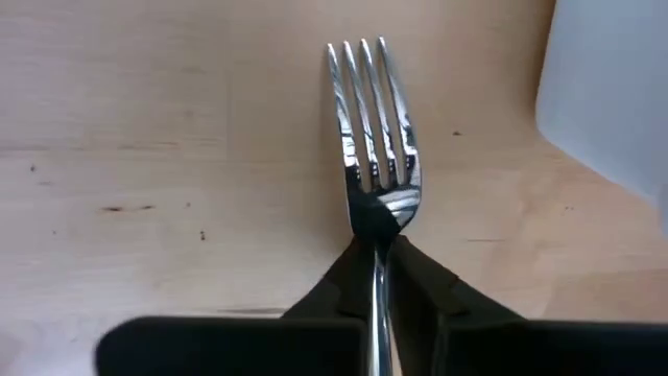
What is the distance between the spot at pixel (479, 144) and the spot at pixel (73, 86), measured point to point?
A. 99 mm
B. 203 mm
A. 99 mm
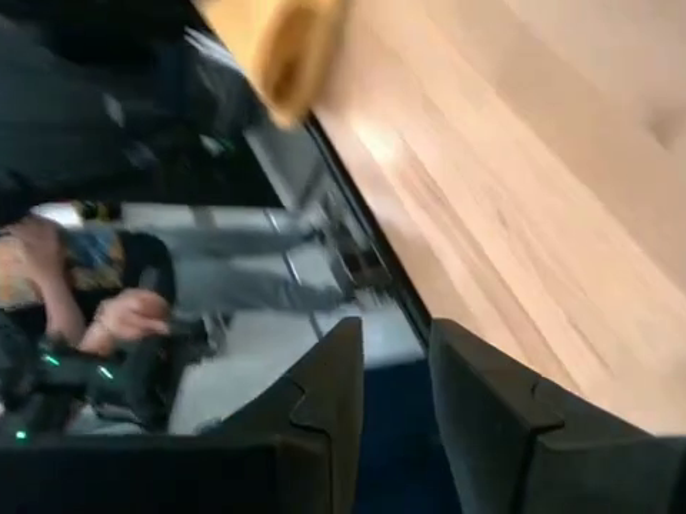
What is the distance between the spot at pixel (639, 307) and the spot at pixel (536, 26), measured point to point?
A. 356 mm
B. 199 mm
B. 199 mm
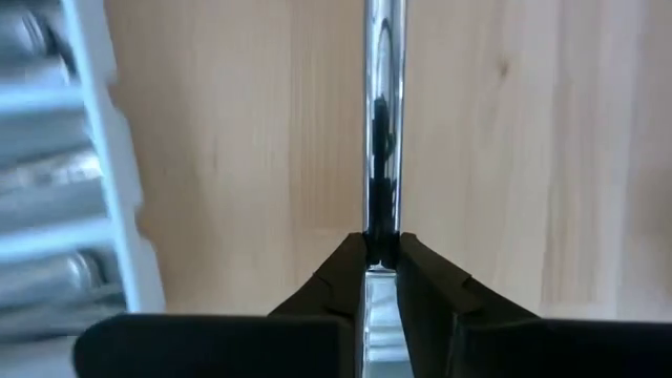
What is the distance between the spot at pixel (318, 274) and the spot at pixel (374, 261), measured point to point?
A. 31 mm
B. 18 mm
A. 31 mm
